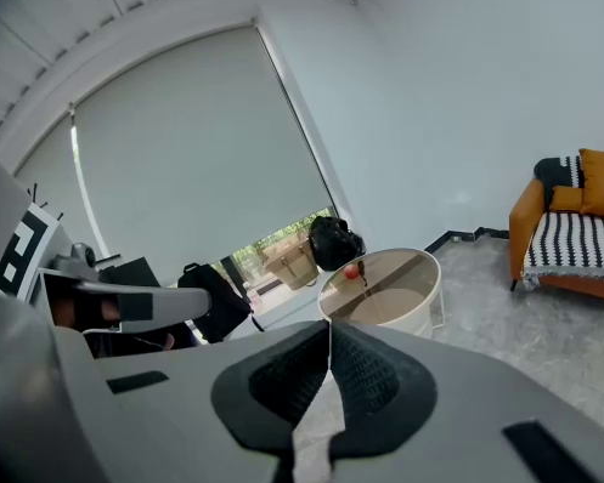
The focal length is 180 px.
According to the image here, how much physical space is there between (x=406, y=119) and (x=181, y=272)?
2.166 meters

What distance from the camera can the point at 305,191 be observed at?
4.525ft

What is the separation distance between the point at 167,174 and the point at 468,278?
227.0 centimetres

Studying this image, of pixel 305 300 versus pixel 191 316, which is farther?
pixel 305 300

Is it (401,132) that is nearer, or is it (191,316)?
(191,316)

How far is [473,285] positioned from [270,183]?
1.618m

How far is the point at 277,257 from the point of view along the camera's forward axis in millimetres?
1257

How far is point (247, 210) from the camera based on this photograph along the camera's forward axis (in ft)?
4.280

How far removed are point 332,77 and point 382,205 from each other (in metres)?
1.058

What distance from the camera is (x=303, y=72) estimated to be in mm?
1010

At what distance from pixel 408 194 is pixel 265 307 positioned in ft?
4.642

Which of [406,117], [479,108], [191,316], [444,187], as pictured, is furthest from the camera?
[444,187]

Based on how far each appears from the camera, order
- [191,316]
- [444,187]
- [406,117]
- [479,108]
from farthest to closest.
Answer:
[444,187]
[406,117]
[479,108]
[191,316]

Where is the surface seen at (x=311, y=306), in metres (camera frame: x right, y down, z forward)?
(0.064, 0.473, 1.307)

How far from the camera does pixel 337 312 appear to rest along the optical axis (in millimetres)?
813

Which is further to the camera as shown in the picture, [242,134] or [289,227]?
[289,227]

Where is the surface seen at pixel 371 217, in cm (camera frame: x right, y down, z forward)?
(50.6, -17.2, 127.5)

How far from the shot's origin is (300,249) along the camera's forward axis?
128.3cm

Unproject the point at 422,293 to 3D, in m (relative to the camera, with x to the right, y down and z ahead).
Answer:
(0.519, 0.236, 0.691)

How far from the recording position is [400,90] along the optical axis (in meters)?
1.166

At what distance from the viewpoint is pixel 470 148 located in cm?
99.2

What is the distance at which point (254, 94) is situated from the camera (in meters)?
1.173

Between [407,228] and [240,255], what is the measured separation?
1390 mm
